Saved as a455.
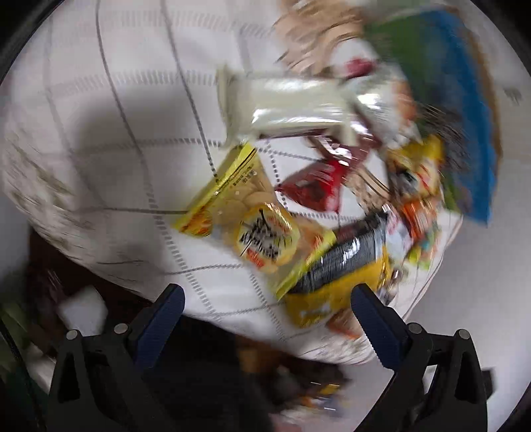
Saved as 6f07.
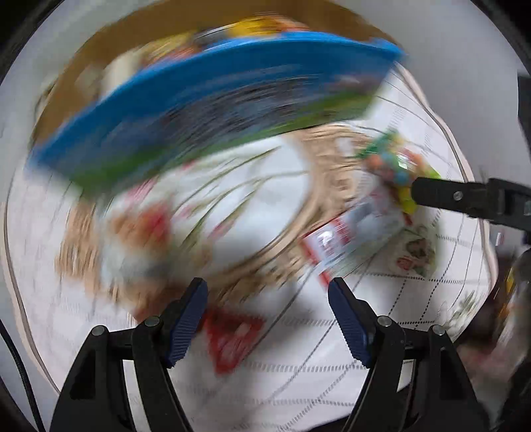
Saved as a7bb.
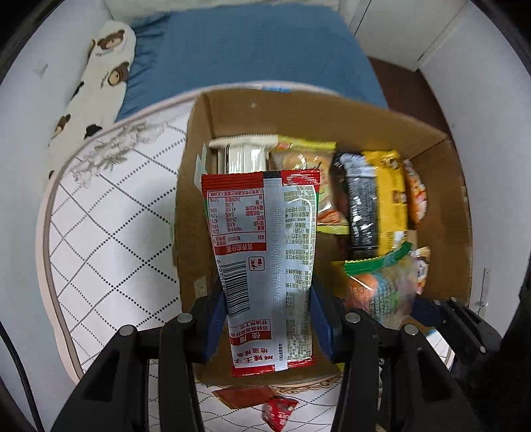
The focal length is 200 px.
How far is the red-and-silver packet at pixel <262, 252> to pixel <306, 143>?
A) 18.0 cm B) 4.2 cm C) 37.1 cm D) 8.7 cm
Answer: A
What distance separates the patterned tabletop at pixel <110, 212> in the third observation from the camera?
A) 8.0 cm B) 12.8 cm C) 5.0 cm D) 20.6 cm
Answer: D
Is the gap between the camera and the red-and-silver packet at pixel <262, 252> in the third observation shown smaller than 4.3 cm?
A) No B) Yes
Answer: A
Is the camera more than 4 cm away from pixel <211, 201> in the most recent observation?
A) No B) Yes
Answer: B
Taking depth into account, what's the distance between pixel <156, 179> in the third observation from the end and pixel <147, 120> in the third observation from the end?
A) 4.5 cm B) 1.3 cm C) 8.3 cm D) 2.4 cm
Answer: A
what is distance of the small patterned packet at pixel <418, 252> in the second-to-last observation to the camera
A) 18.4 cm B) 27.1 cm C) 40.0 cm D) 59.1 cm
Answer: A
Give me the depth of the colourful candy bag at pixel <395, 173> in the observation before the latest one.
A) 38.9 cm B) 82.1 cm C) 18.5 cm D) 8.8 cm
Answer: C
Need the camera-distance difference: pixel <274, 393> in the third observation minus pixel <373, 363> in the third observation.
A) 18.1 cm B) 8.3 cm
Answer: A
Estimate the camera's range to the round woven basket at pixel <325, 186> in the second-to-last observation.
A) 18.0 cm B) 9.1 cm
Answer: A
